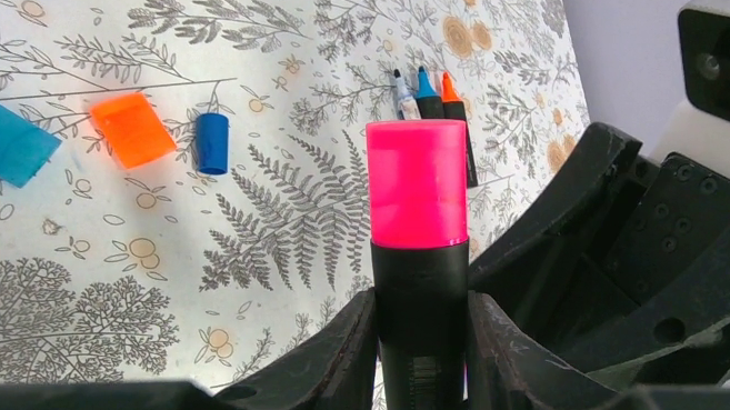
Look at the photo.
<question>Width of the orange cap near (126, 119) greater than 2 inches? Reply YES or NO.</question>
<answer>NO</answer>
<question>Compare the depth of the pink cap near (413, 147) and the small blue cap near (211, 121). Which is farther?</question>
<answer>I think the small blue cap.</answer>
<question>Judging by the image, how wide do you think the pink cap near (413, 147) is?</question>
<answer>The pink cap near (413, 147): about 1.0 inches.</answer>
